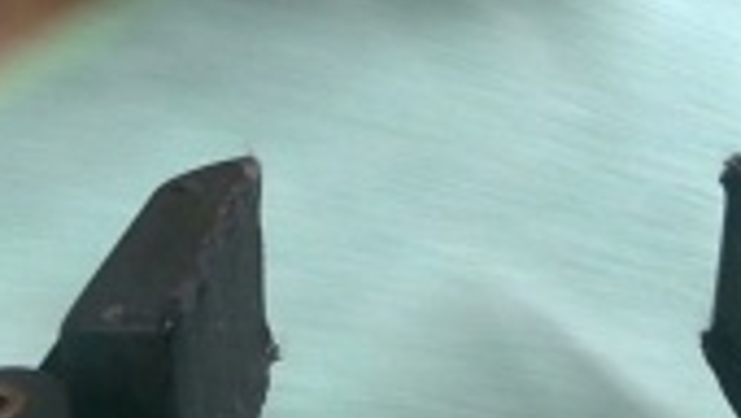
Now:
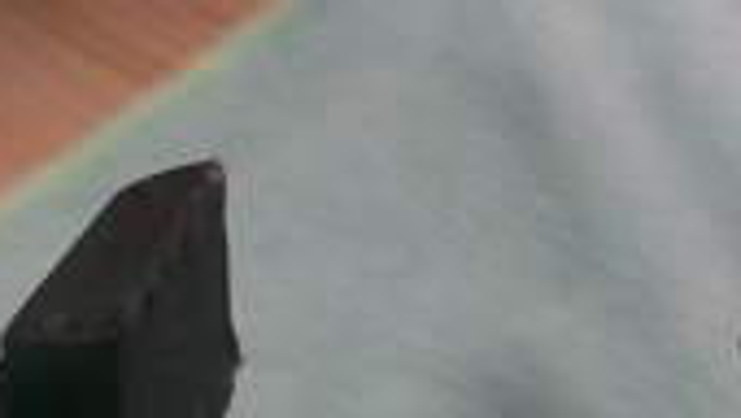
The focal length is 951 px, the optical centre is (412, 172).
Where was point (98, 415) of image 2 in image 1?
on the gripper
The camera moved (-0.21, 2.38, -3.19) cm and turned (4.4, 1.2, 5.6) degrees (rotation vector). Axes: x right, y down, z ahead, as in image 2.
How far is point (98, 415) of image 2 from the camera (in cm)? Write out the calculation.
In image 1: it moves with the camera, so can't triangulate
Depth by eye ≈ 6.5 cm
